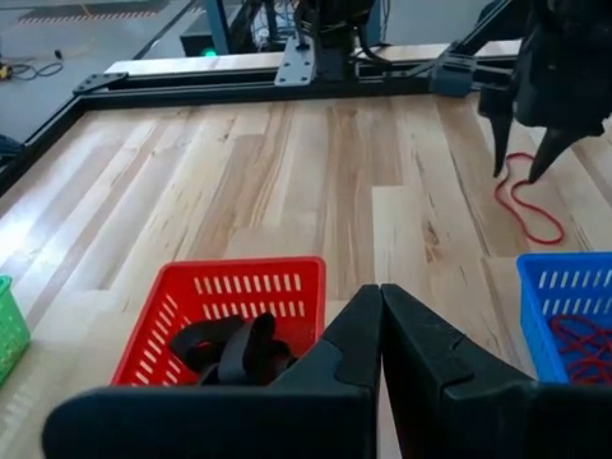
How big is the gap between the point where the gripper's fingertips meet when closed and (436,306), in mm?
213

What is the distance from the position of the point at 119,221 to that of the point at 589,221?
17.56 inches

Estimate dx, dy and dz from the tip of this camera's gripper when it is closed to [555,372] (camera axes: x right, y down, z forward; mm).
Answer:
(107, 54, 91)

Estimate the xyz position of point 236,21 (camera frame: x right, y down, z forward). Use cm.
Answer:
(-28.8, -87.8, 177.4)

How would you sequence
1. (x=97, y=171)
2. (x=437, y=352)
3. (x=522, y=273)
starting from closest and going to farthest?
(x=437, y=352) → (x=522, y=273) → (x=97, y=171)

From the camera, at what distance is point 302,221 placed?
39.4 centimetres

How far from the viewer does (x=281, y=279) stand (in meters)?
0.288

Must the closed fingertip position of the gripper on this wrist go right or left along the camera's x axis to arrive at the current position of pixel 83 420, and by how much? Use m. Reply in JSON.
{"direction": "left", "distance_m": 0.040}

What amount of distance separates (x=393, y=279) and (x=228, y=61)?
20.25 inches

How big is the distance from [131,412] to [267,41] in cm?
279.9

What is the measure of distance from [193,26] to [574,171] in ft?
6.971

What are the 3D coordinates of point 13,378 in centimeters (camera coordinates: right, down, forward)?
(-20.5, 10.5, 31.0)

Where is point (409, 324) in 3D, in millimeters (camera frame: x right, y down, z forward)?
(20, 18, 78)

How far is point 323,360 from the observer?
0.065 m

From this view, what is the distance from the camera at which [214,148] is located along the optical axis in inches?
20.16

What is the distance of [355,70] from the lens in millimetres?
564

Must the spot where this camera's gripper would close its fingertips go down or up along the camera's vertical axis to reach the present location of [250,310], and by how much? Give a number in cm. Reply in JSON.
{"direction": "down", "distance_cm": 3.9}

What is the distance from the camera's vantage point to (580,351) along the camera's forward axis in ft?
0.833

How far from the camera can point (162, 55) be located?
335.7 centimetres

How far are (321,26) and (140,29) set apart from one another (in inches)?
158.43

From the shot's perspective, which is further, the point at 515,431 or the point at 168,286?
the point at 168,286

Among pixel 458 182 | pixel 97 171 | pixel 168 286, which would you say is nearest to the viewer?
pixel 168 286

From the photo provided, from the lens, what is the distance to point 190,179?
1.538 ft

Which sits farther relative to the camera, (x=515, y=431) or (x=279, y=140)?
(x=279, y=140)

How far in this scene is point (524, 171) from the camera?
40.6cm

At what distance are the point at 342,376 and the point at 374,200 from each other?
351 millimetres

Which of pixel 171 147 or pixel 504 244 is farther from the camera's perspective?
pixel 171 147
